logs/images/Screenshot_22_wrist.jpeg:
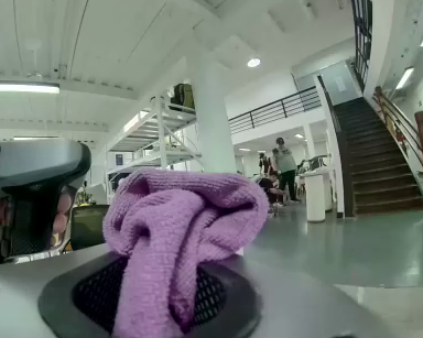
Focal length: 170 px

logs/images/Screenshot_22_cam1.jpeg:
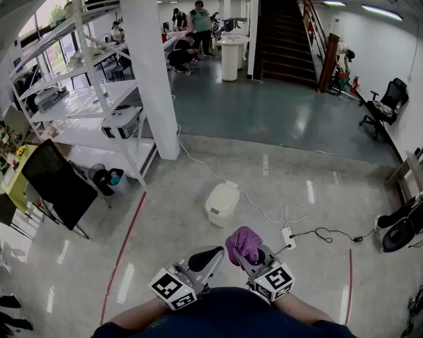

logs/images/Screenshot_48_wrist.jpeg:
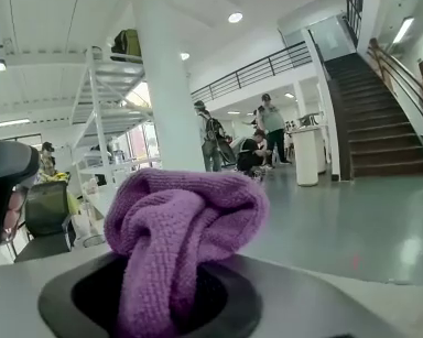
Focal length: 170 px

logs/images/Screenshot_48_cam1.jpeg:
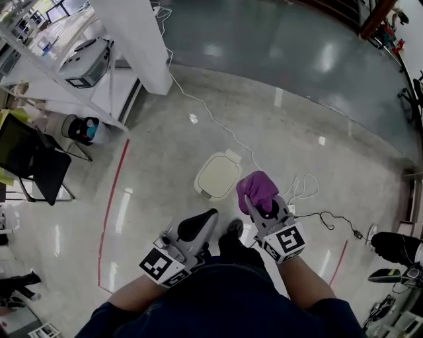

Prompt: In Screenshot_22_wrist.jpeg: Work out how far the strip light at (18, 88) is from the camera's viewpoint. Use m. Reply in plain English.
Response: Estimated at 0.96 metres.

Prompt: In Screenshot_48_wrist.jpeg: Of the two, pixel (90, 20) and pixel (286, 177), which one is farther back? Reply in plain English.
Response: I think pixel (286, 177).

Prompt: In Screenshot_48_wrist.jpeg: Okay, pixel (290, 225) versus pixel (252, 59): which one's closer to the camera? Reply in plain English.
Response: Pixel (290, 225).

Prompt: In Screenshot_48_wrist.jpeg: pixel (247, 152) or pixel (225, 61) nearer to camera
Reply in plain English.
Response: Pixel (247, 152) is closer to the camera.

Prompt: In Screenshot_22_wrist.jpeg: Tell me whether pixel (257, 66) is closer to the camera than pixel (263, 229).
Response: Nope.

